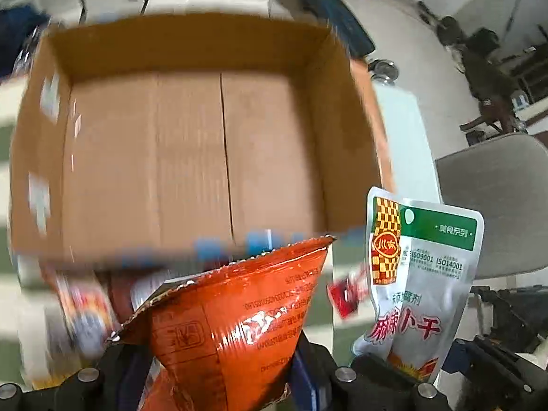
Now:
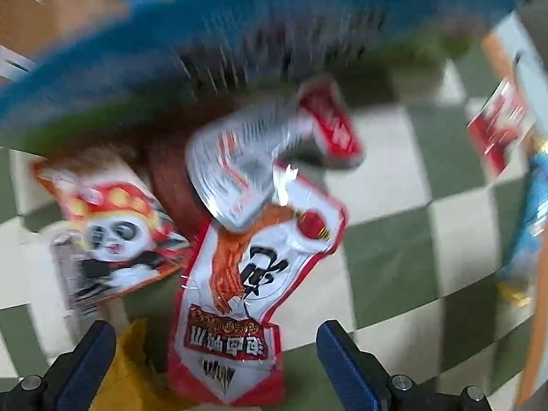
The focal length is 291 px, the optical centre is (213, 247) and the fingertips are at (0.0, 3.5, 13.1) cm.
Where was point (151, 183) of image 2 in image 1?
[109, 293]
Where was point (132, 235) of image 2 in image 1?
[95, 323]
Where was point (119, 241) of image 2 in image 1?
[88, 325]
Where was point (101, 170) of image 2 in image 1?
[83, 278]
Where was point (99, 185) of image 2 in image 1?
[79, 288]
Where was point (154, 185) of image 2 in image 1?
[111, 296]
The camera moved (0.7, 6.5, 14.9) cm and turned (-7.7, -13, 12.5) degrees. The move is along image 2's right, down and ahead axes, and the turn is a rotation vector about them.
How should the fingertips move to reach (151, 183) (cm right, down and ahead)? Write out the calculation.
Same point in image 1: (109, 293)
Lens distortion: too large to triangulate
Depth by eye ≈ 20.4 cm
Right of the camera ≈ -4.5 cm
Down from the camera ≈ -4.6 cm
From the fingertips = (right, down, depth) - fingertips = (-4.5, -4.6, 20.4) - (0.0, 3.5, 13.1) = (-4.5, -8.1, 7.3) cm
Between the fingers? no
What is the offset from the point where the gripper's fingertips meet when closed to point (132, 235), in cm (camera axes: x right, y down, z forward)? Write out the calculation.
Same point in image 1: (95, 323)
Lens distortion: too large to triangulate
Depth by eye ≈ 19.7 cm
Right of the camera ≈ -5.7 cm
Down from the camera ≈ -0.8 cm
From the fingertips = (right, down, depth) - fingertips = (-5.7, -0.8, 19.7) - (0.0, 3.5, 13.1) = (-5.7, -4.3, 6.6) cm
Between the fingers? no
